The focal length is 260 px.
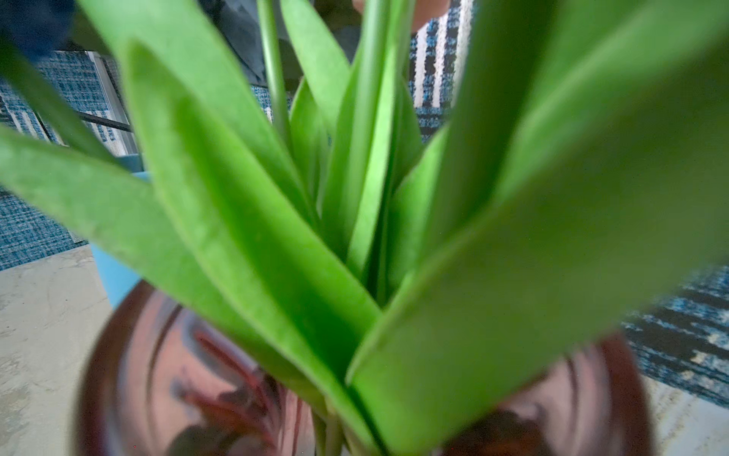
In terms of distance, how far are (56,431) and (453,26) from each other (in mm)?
452

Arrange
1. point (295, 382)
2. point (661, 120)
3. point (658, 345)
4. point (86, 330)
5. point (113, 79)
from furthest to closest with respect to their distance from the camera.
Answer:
point (113, 79) > point (86, 330) > point (658, 345) > point (295, 382) > point (661, 120)

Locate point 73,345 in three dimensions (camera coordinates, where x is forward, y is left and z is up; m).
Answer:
(0.317, 0.356, -0.139)

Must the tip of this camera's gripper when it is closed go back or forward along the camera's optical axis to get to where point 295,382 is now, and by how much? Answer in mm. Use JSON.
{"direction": "back", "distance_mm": 20}

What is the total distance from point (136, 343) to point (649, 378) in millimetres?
262

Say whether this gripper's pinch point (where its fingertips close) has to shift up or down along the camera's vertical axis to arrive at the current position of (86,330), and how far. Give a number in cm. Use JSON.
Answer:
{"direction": "down", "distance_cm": 8.0}

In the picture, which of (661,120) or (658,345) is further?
(658,345)

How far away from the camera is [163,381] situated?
0.06 m

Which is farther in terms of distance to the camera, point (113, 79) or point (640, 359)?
point (113, 79)

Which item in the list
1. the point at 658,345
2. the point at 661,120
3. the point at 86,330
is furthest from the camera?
the point at 86,330

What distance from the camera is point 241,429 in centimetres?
6.2

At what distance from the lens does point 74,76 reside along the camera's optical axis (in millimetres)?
525

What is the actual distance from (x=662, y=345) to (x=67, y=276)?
75.4 centimetres

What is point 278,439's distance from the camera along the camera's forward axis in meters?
0.06

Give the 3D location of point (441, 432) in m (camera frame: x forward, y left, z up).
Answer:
(0.062, -0.019, -0.047)

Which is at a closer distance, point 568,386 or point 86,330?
point 568,386

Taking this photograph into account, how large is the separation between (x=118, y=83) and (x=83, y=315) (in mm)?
435

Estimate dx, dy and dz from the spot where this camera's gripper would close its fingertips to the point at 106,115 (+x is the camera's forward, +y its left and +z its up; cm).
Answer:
(48.0, 56.8, 28.0)

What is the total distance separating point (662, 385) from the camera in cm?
15.7

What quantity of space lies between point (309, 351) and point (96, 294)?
0.55 meters

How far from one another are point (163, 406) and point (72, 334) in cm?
43.8

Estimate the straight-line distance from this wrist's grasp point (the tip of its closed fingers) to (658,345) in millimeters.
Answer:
189

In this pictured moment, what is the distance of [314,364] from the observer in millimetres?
44

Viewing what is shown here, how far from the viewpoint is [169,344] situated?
0.07 m

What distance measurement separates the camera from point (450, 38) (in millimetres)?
167

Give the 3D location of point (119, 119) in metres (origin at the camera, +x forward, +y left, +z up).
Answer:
(0.574, 0.541, 0.220)

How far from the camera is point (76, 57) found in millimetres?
521
